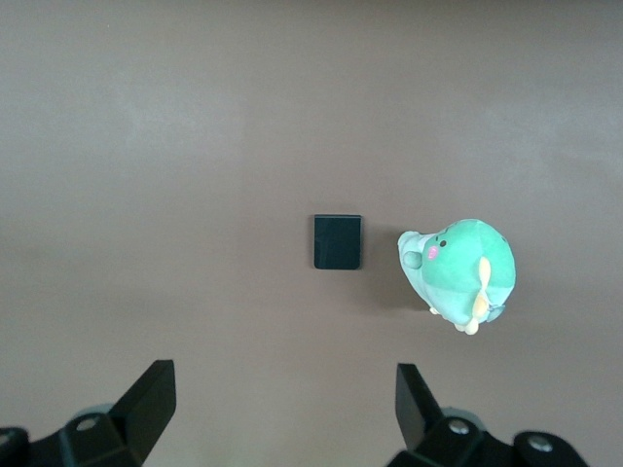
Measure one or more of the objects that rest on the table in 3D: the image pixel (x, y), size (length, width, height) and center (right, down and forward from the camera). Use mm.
1. teal plush toy: [465, 272]; [113, 97, 187]; [178, 35, 494] mm

